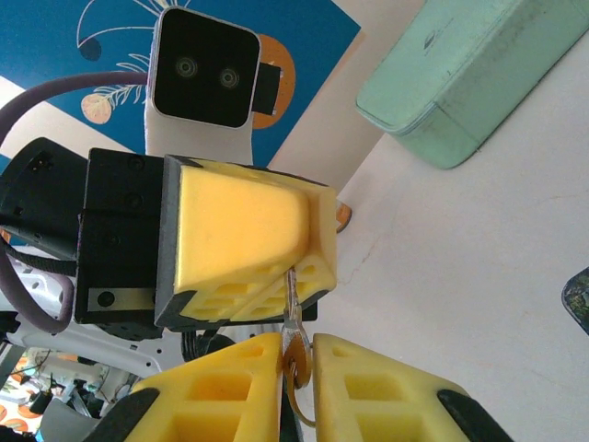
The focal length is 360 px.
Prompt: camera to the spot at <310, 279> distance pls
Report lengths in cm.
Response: 10.1 centimeters.

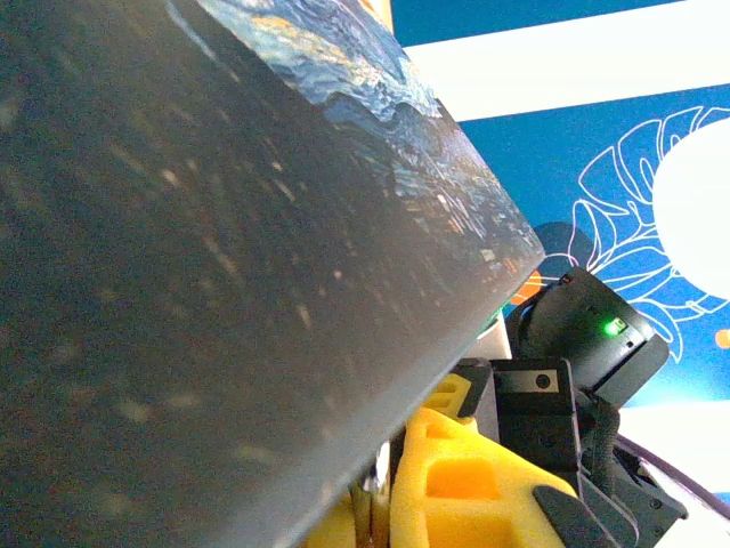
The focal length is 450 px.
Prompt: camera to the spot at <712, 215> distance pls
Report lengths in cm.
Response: 59.0 centimeters.

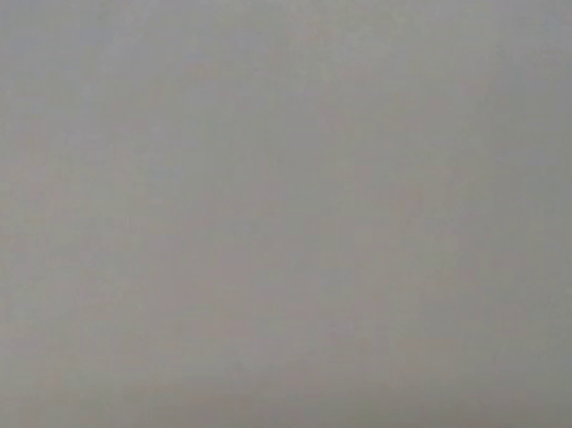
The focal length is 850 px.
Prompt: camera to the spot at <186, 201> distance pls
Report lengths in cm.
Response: 19.5 centimeters.

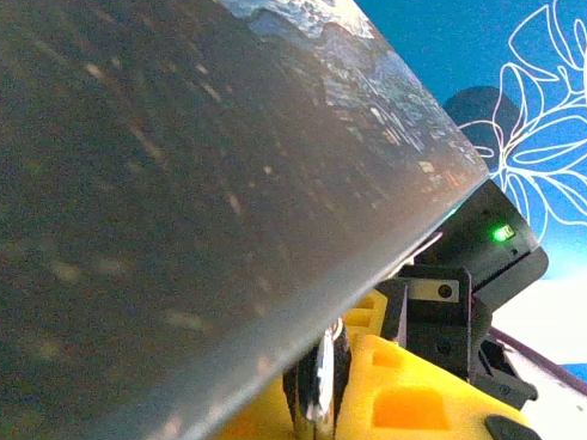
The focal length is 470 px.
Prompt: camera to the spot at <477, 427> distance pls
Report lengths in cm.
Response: 6.1 centimeters.

